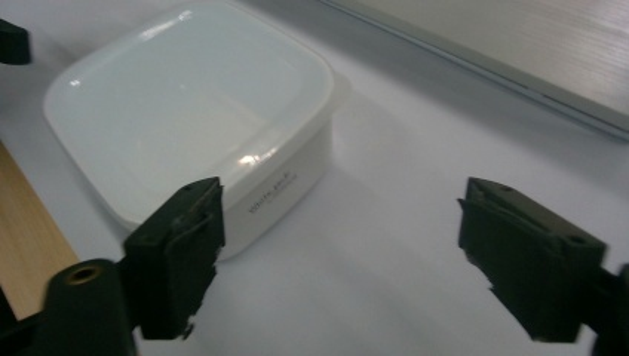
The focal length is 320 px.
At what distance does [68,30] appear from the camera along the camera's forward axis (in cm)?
30.3

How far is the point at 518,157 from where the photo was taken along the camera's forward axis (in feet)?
0.620

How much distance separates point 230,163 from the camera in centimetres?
13.1

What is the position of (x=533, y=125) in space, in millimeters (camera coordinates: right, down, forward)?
(137, -33, 199)

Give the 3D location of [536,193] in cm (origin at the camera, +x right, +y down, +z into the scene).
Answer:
(12.3, 0.9, 17.7)

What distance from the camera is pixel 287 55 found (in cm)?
15.1

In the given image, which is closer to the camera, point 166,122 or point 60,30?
point 166,122

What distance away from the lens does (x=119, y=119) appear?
146mm

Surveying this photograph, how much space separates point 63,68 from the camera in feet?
0.902

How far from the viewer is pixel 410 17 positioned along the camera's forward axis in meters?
0.241

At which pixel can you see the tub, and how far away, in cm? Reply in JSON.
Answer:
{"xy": [193, 111], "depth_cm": 14.5}

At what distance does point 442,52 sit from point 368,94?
64 millimetres

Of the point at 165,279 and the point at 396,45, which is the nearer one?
the point at 165,279

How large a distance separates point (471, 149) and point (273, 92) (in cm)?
12.6

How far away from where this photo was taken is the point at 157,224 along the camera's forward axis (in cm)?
6.8

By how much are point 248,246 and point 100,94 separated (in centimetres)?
10.6

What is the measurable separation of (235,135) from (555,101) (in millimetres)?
197

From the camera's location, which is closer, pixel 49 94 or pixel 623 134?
pixel 49 94
